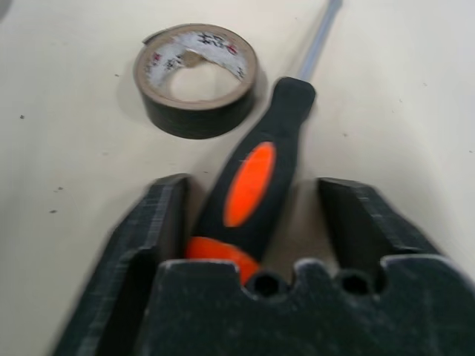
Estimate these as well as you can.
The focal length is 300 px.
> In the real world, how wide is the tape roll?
4.4 centimeters
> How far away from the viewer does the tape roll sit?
13.2 centimeters
